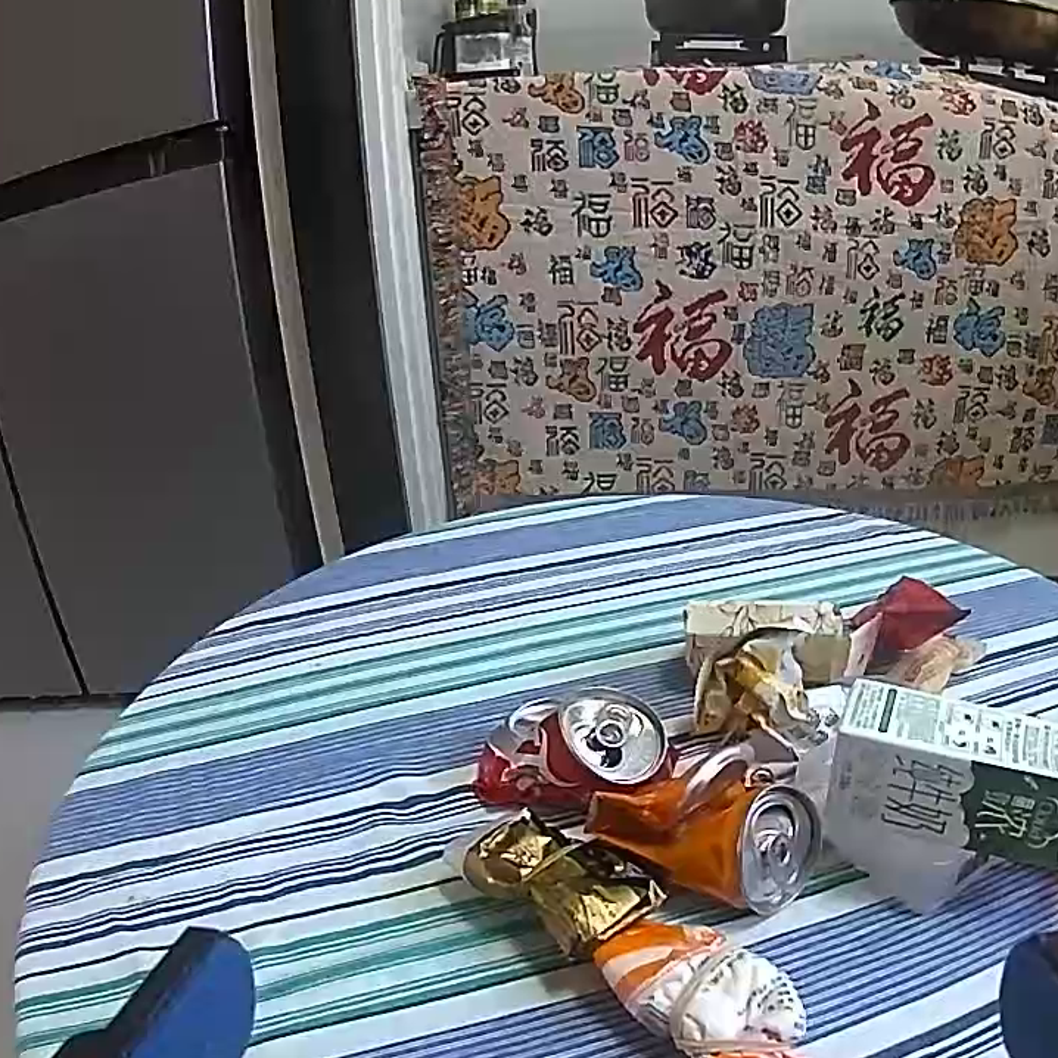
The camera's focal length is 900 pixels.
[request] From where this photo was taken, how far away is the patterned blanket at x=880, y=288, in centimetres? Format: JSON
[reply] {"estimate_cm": 98.4}
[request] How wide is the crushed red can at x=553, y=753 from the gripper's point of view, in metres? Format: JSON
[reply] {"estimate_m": 0.048}
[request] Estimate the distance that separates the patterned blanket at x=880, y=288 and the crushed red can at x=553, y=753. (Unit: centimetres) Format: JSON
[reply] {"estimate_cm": 84.4}
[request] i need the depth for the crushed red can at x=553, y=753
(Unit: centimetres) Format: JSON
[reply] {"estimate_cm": 38.2}
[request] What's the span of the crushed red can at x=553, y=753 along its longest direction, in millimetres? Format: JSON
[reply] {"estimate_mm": 91}
